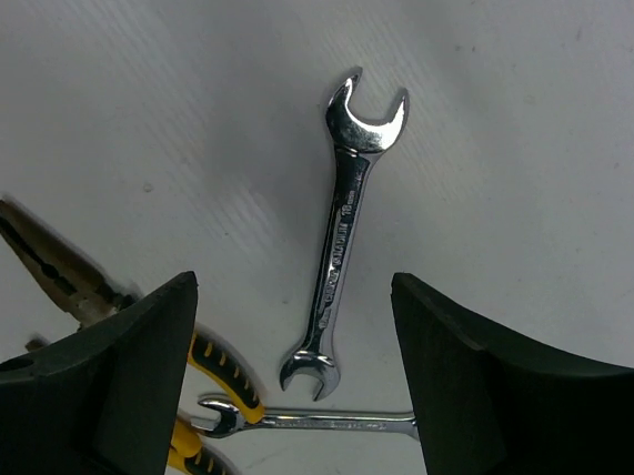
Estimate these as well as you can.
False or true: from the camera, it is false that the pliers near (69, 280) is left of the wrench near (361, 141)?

false

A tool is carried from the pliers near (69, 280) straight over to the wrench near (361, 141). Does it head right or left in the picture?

right

